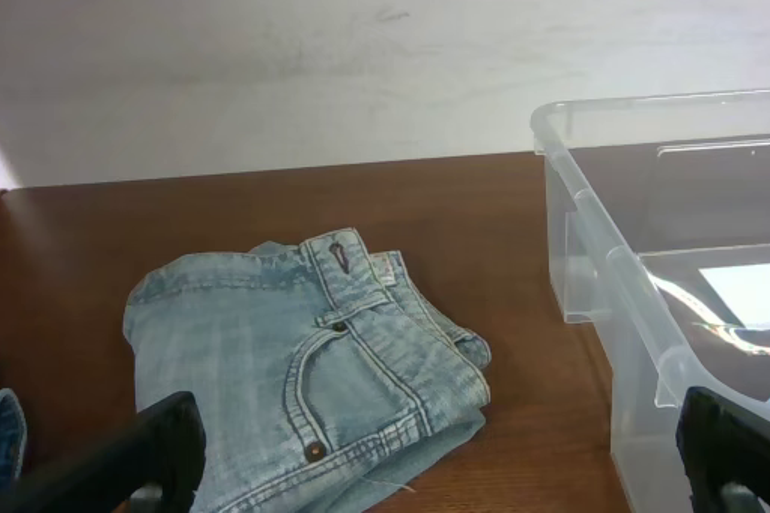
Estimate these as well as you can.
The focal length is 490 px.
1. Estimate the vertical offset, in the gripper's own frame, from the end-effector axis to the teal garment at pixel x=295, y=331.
down 11.8 cm
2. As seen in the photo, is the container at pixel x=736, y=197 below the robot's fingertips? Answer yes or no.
no
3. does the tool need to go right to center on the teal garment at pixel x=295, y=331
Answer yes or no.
no
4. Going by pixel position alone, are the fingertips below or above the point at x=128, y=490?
above
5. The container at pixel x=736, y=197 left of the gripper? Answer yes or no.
no
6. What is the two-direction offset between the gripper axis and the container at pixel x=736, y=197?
right 22.8 cm / down 6.3 cm
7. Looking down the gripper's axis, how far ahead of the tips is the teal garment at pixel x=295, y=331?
18.8 cm
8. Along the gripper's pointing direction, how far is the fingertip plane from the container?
28.7 cm
